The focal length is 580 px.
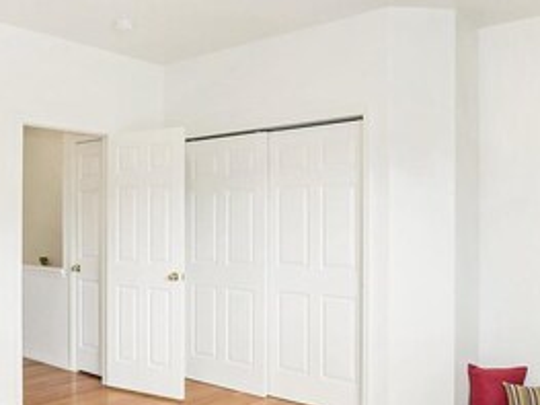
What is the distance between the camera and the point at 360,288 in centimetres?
399

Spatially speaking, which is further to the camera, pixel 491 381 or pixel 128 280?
pixel 128 280

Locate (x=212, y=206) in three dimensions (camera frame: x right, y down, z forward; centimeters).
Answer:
(-48, 4, 485)

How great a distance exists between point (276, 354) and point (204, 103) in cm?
214

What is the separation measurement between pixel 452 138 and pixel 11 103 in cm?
305

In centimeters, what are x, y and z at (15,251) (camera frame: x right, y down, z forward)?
(-182, 36, 412)

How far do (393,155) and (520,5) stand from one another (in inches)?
48.0

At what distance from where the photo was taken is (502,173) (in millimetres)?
4093

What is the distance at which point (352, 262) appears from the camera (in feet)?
13.3

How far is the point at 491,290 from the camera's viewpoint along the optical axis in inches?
162

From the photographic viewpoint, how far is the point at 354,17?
13.1ft

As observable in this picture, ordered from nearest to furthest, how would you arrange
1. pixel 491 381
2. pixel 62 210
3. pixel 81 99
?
1. pixel 491 381
2. pixel 81 99
3. pixel 62 210

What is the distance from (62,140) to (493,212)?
3.85 metres

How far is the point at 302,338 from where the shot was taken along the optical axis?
14.0 feet

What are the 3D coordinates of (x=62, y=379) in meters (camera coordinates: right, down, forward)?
(-1.78, 1.52, 4.91)

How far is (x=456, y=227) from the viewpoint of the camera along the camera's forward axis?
3839 mm

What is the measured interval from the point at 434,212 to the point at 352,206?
561 mm

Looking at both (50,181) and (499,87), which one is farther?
(50,181)

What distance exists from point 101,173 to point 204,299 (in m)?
1.38

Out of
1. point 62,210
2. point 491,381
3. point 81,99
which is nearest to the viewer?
point 491,381

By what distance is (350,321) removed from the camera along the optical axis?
4.04 metres

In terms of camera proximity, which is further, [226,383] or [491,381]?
[226,383]

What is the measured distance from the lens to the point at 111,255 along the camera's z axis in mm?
4721
